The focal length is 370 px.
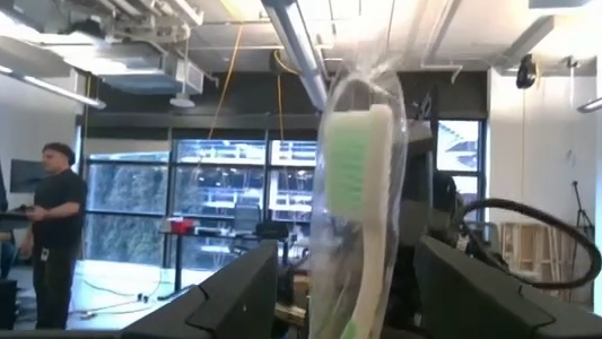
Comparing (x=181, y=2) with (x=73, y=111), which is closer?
(x=181, y=2)

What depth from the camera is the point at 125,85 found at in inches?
196.67

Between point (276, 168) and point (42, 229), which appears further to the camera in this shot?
point (276, 168)

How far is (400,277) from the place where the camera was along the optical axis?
214 millimetres

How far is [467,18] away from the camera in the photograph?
361.6cm

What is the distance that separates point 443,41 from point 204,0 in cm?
257.1

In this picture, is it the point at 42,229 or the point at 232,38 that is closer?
the point at 42,229

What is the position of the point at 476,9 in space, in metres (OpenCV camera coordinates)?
(1.679, -1.531, 3.468)

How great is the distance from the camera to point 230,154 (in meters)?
4.931

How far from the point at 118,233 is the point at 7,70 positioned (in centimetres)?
229.4

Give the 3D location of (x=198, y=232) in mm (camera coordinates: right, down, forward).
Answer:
(-1305, 802, 4690)

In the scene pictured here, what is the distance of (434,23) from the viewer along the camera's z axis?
3.760m

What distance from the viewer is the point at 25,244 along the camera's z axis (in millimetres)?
3539

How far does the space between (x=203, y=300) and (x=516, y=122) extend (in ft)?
16.803

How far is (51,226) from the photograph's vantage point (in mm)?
3030

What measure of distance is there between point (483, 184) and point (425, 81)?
4.999 feet

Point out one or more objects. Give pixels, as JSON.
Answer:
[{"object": "wrapped green toothbrush", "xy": [357, 220]}]

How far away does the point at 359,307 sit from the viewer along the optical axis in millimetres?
103
